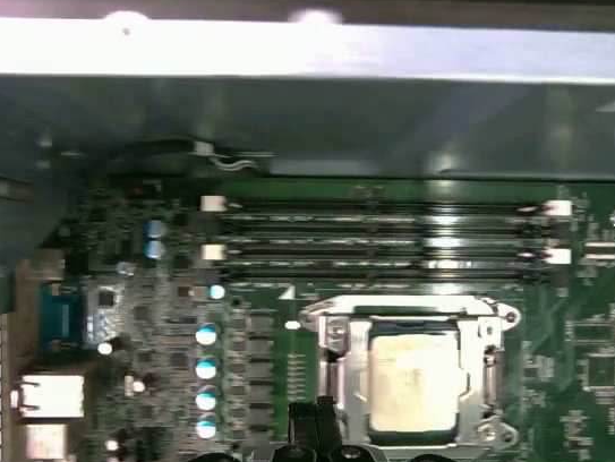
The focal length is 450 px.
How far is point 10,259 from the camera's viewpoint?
0.134 meters

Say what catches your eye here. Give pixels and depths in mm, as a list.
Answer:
- cpu cover (488, 366): 204 mm

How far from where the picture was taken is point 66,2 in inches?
2.12

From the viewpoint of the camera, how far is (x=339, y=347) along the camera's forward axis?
200 millimetres

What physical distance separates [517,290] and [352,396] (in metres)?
0.091

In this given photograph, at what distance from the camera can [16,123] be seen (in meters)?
0.115

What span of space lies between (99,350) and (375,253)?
0.132 metres

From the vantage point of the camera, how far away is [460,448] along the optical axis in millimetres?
204

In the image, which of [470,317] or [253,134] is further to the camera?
[470,317]

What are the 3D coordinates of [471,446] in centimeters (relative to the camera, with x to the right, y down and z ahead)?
(7.5, 9.9, 20.4)

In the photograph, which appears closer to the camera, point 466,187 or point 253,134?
point 253,134

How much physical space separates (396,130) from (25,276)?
0.492ft

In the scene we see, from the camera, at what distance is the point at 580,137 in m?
0.135

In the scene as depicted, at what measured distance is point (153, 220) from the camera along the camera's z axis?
0.199 m

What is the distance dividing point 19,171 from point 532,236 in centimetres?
20.1

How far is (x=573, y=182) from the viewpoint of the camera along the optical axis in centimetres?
21.5

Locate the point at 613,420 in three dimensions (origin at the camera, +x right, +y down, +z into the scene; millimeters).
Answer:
(144, 90, 214)

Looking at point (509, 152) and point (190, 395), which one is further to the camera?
point (190, 395)
